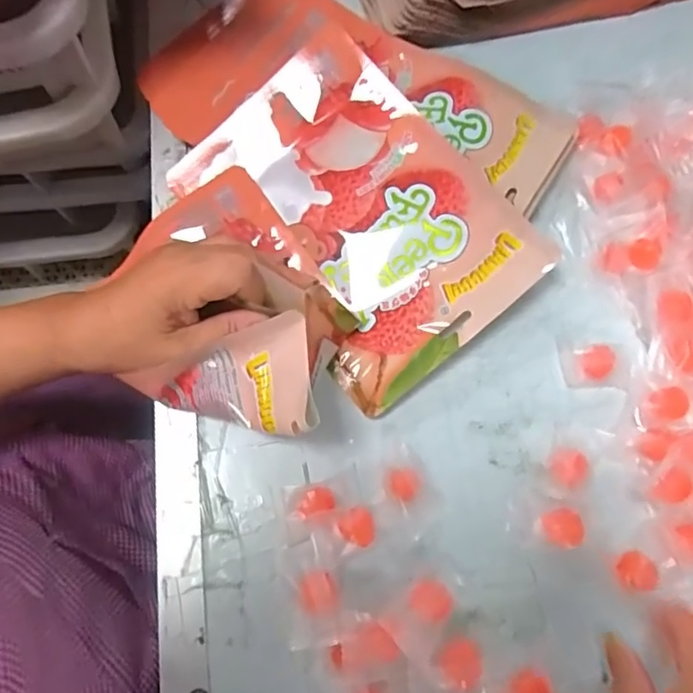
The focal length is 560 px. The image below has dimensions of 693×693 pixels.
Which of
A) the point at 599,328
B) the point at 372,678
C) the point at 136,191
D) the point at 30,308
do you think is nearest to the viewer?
the point at 372,678

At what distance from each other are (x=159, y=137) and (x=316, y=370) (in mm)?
213

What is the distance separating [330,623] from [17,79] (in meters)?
0.39

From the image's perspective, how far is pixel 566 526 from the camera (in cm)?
31.1

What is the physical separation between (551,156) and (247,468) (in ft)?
0.94

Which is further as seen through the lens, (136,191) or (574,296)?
(136,191)

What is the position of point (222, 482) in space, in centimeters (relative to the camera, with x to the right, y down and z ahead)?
(-7.2, 7.9, 32.7)

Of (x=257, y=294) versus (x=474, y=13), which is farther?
(x=474, y=13)

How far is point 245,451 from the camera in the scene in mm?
335

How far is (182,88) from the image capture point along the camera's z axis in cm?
40.5

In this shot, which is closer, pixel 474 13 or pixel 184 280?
pixel 184 280

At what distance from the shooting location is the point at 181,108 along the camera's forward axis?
0.40m

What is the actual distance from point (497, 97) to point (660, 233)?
0.14 meters

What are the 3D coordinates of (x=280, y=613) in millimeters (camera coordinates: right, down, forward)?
(-36, 145, 306)

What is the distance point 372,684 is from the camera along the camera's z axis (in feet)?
0.92

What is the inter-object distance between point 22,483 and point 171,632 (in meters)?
0.14

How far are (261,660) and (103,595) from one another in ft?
0.34

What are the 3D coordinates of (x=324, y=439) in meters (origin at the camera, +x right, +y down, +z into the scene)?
(-0.013, 0.056, 0.339)

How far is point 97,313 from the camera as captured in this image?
0.31m

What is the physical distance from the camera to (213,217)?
37.6 cm

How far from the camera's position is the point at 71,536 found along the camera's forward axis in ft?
1.12

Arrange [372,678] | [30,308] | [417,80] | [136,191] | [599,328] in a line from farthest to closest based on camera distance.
[136,191] > [417,80] > [599,328] > [30,308] > [372,678]

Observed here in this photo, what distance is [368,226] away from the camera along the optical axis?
365 mm
